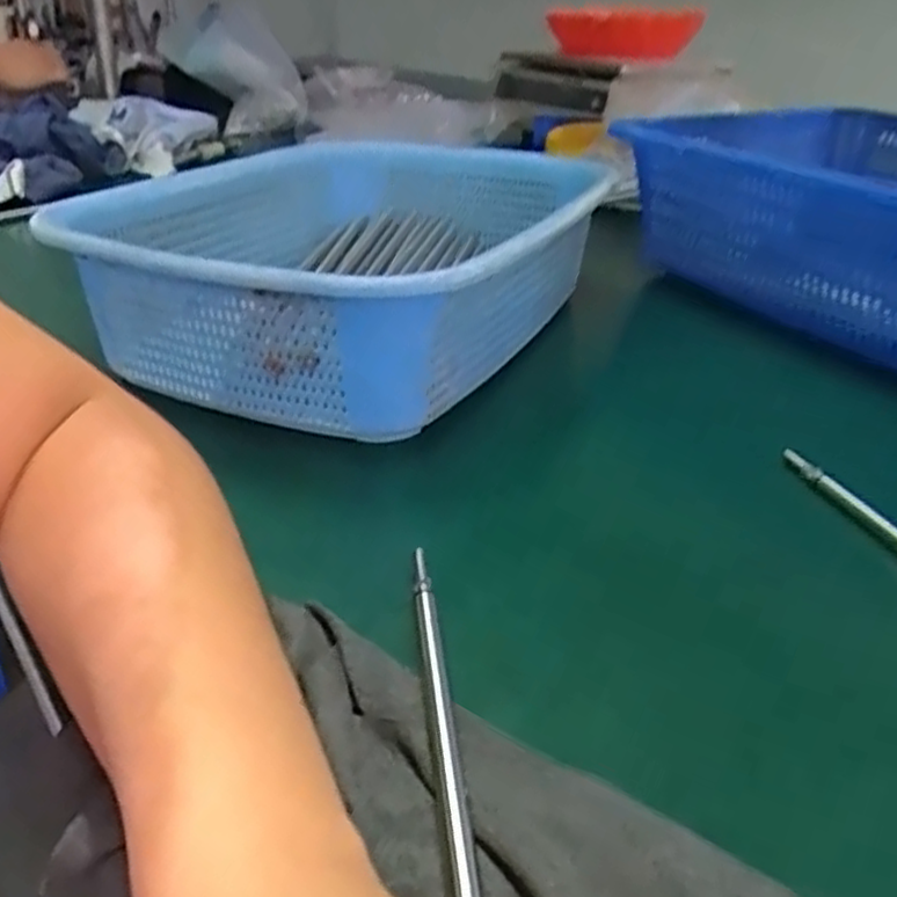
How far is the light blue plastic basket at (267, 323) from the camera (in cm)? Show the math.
Endpoints: (29, 229), (583, 263)
Physical size ~ 33.2 cm
Size in pixels = sqrt((583 - 29)**2 + (263 - 229)**2) = 555 px
Focal length ~ 840 px
Distance = focal length * physical size / size in pixels = 840 * 33.2 / 555 = 50.2 cm
